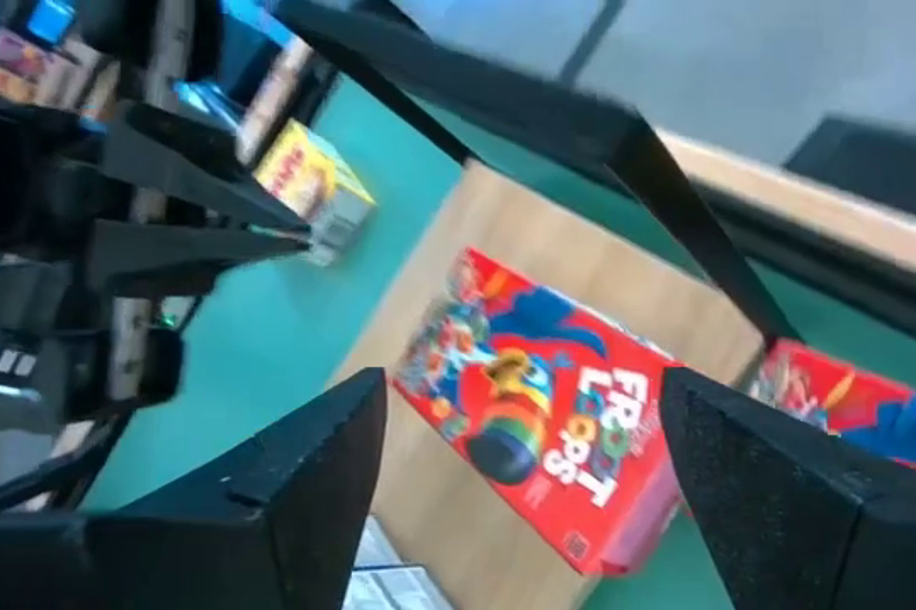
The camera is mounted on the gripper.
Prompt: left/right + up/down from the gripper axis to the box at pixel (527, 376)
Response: right: 0.2 in / down: 1.7 in

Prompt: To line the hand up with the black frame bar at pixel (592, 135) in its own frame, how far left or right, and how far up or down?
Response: right: 0.3 in / up: 1.9 in

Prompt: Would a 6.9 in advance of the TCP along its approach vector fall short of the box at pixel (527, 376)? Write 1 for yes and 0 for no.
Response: 0

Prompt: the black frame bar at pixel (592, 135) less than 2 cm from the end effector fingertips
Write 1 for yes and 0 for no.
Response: 0

